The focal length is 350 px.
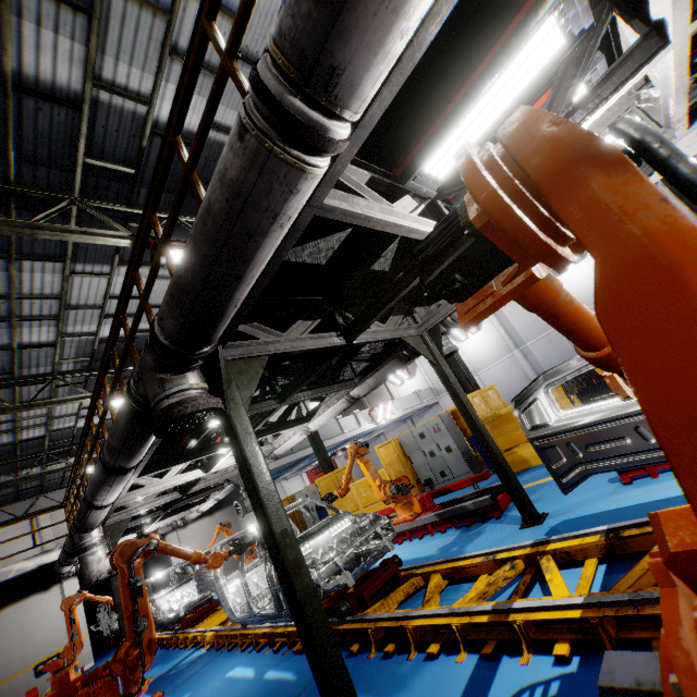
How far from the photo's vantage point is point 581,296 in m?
22.8

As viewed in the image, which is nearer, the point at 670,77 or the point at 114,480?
the point at 670,77

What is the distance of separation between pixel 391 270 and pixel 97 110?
6.18 metres

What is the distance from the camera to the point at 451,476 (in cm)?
1156

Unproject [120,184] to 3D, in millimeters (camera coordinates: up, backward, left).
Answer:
(3481, -7402, 4846)

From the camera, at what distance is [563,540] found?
148 inches

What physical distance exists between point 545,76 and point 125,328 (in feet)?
18.9

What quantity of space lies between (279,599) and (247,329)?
13.5 ft

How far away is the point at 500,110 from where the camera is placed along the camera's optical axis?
9.49 ft

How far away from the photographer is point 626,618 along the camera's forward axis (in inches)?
97.6

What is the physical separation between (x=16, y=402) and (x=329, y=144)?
1592 centimetres

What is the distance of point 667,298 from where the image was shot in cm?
62

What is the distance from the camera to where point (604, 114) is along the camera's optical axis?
13.9 feet

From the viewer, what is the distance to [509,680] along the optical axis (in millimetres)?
2641

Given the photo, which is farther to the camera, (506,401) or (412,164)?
(506,401)

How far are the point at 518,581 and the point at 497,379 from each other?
82.4 feet

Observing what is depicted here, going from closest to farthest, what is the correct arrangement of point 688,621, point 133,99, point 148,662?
1. point 688,621
2. point 148,662
3. point 133,99

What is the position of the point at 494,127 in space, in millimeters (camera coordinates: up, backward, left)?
(1944, -3072, -1291)

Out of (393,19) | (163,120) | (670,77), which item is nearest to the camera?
(393,19)

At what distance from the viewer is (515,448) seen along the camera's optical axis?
9742mm

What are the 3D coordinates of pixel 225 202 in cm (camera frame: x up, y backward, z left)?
(78, -186, 65)

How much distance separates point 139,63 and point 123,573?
25.6 ft

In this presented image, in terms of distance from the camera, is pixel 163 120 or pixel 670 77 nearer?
pixel 670 77
